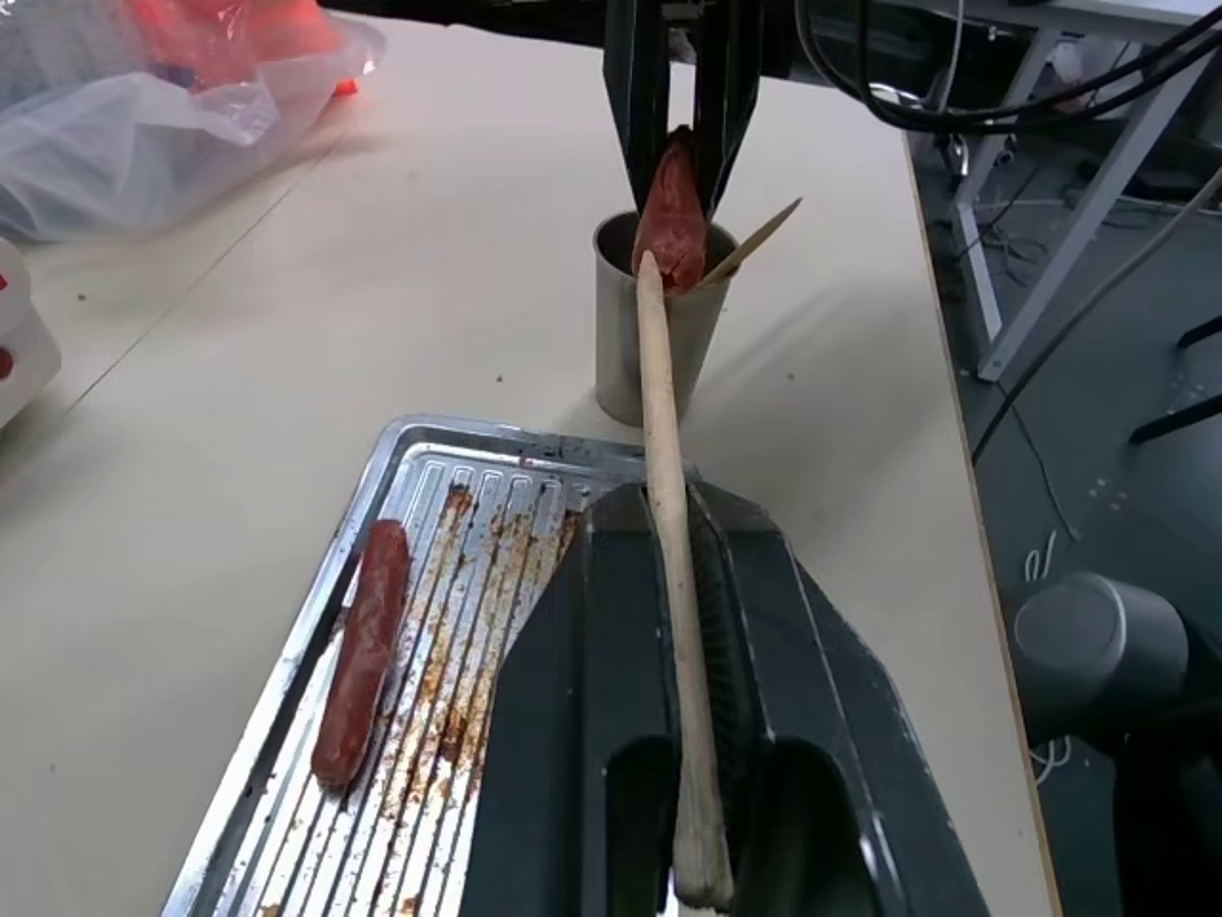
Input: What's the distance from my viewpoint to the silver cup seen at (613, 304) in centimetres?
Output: About 30.7 centimetres.
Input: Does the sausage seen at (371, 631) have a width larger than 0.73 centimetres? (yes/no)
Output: Yes.
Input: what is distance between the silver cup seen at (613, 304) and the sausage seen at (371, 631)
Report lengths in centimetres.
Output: It's about 15.7 centimetres.
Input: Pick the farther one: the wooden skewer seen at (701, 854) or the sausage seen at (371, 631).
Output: The farther one is the sausage.
